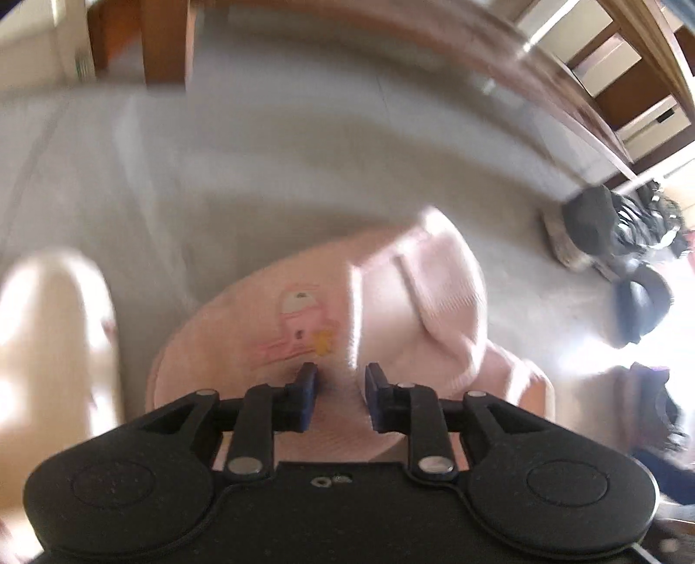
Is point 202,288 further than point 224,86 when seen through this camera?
No

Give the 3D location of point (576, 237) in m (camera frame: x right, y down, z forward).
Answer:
(0.259, -0.065, 0.283)

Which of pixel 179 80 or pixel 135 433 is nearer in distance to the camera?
pixel 135 433

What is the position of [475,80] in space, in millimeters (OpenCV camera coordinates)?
(194, -313, 362)

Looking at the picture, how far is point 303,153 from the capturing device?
0.218m

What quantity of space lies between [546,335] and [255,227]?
0.894 ft

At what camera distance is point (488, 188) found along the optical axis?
28.5 cm

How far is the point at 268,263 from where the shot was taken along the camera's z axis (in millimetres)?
188

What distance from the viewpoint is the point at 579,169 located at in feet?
1.380

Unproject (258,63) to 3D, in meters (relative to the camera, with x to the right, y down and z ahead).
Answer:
(-0.077, -0.213, 0.231)

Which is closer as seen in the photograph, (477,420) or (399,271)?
(477,420)

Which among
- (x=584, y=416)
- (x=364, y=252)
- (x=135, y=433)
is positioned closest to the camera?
(x=135, y=433)

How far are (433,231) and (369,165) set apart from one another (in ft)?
0.325

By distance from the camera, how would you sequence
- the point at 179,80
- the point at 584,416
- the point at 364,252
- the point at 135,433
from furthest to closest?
1. the point at 584,416
2. the point at 179,80
3. the point at 364,252
4. the point at 135,433

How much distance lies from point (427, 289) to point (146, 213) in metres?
0.172

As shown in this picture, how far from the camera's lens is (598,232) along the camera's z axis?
10.37 inches

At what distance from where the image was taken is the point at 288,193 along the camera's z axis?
20.5 centimetres

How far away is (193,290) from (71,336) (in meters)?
0.082

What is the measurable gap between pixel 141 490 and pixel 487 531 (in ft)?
0.207

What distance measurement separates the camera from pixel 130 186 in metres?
0.168

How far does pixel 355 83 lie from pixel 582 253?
30.8cm

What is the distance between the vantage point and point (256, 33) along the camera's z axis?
0.800 feet

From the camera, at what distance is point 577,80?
38.5 centimetres
